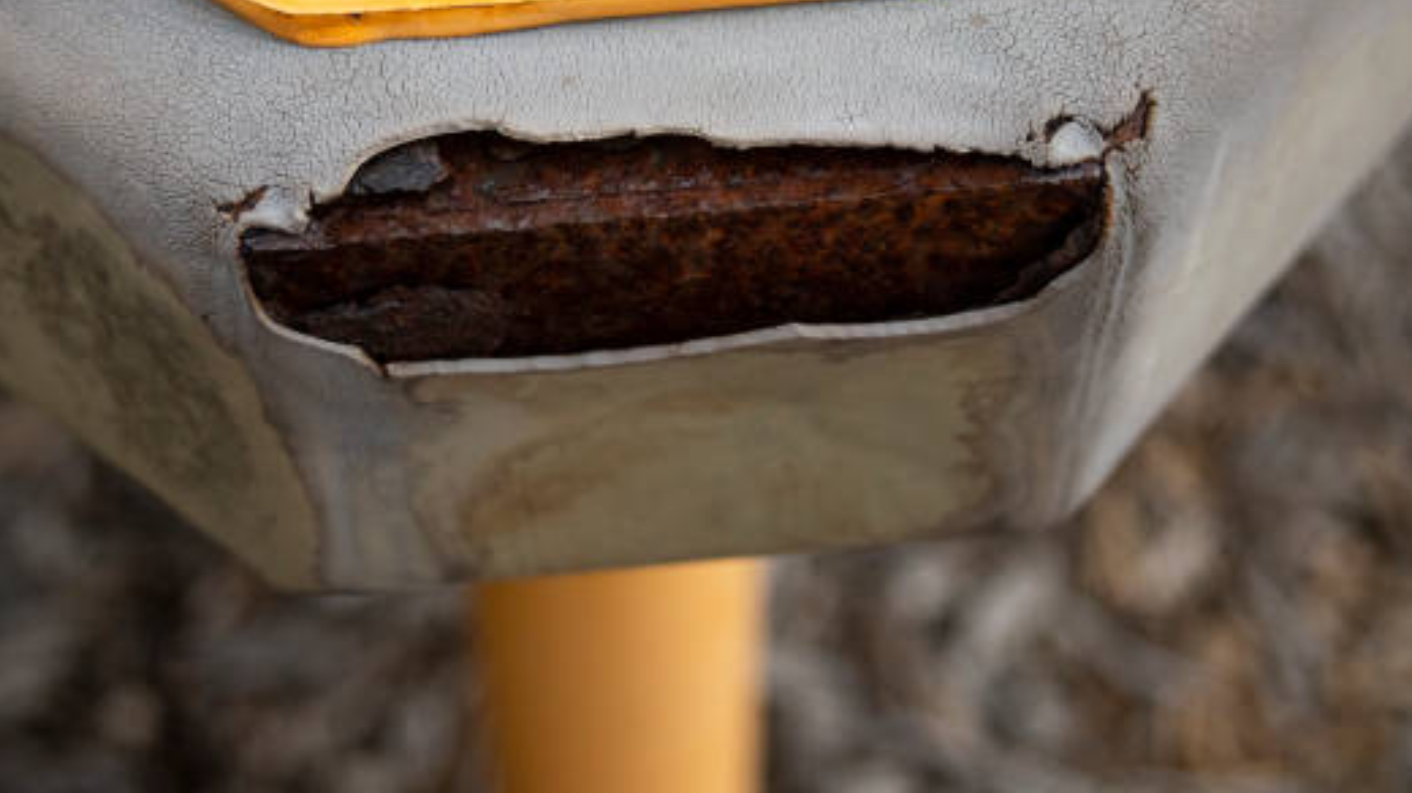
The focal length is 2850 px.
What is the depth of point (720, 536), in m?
0.330
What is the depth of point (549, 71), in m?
0.293
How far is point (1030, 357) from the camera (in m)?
0.306
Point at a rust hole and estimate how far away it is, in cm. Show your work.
Location: (658, 240)
Endpoints: (251, 264), (1106, 215)
Span in the image = √((1106 − 251)² + (264 − 215)²) = 856 px
Actual span ≈ 8.8 cm
Distance = focal length × actual span ÷ span in the image = 2850 × 8.8 ÷ 856 = 29.3 cm
